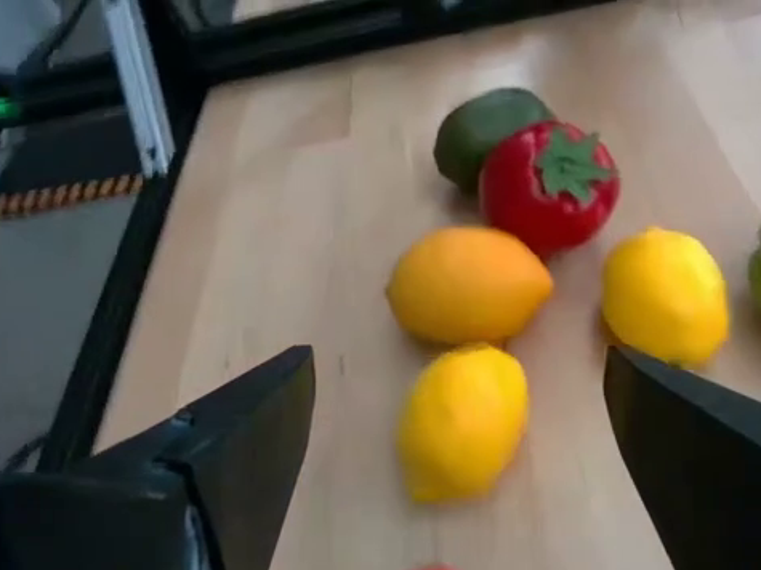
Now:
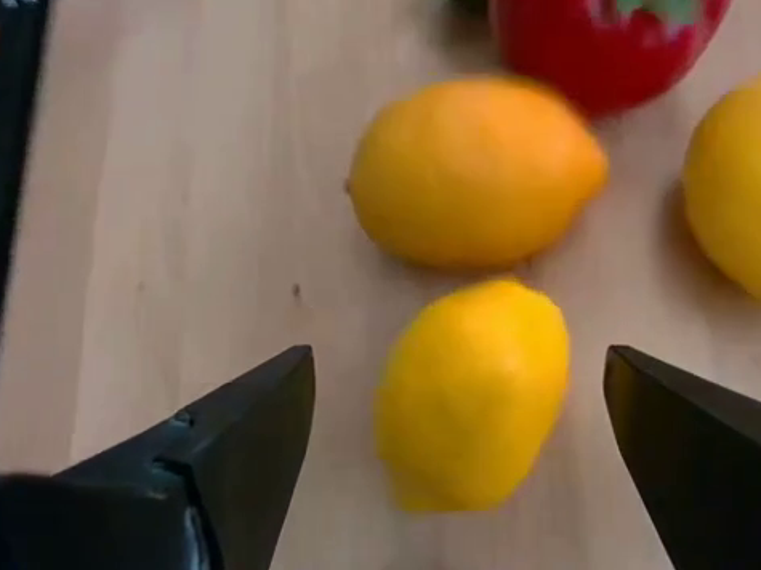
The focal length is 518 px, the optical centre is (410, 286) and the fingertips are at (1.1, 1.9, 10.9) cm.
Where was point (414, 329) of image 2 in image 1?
[425, 373]
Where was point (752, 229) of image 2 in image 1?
[637, 317]
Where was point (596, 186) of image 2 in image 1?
[545, 295]
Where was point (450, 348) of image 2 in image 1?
[450, 377]
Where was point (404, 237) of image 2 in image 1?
[423, 321]
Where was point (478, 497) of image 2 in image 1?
[467, 481]
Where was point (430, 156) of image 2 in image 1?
[441, 270]
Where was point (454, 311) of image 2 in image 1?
[453, 358]
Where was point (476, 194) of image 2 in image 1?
[470, 294]
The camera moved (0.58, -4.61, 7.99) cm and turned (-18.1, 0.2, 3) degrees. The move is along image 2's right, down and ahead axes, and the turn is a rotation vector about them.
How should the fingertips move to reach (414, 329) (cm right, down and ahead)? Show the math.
Same point in image 1: (425, 373)
Lens distortion: small
With the camera's turn undone = (425, 373) rotated by (18.1, -0.2, -3) degrees = (423, 207)
Parallax in y = 207 − 329 = -122 px
Pixels from centre = 207 − 286 = -79 px
Depth = (focal length × move down − pixels from centre × move ahead) ÷ parallax = (518 × (-4.61) − (-79) × 7.99) ÷ (-122) = (-2387.98 − (-631.21)) ÷ (-122) = -1756.77 ÷ (-122) = 14.4 cm
Right of the camera = (x − centre x) × depth ÷ focal length = (414 − 410) × 14.4 ÷ 518 = 0.1 cm
Down from the camera = (y − centre y) × depth ÷ focal length = (329 − 286) × 14.4 ÷ 518 = 1.2 cm
Offset = (right, down, depth) − fingertips = (0.1, 1.2, 14.4) − (1.1, 1.9, 10.9) = (-1.0, -0.7, 3.5) cm
Between the fingers? no
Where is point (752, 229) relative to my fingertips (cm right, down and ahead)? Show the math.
Same point in image 1: (637, 317)
Lens distortion: small
With the camera's turn undone = (637, 317) rotated by (18.1, -0.2, -3) degrees = (640, 138)
Parallax in x = 640 − 752 = -112 px
Pixels from centre = 640 − 410 = 230 px
Depth = (focal length × move right − pixels from centre × move ahead) ÷ parallax = (518 × 0.58 − 230 × 7.99) ÷ (-112) = (300.44 − 1837.7) ÷ (-112) = -1537.26 ÷ (-112) = 13.7 cm
Right of the camera = (x − centre x) × depth ÷ focal length = (752 − 410) × 13.7 ÷ 518 = 9.0 cm
Down from the camera = (y − centre y) × depth ÷ focal length = (229 − 286) × 13.7 ÷ 518 = -1.5 cm
Offset = (right, down, depth) − fingertips = (9.0, -1.5, 13.7) − (1.1, 1.9, 10.9) = (7.9, -3.4, 2.8) cm
Between the fingers? no
